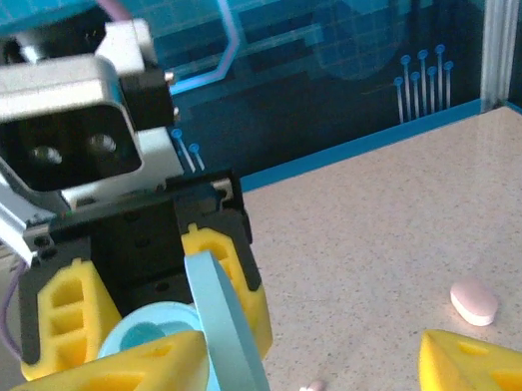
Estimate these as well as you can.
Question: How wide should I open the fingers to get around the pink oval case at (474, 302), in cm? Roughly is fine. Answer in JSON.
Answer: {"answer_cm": 6}

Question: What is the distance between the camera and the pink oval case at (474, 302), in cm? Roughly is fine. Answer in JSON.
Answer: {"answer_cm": 45}

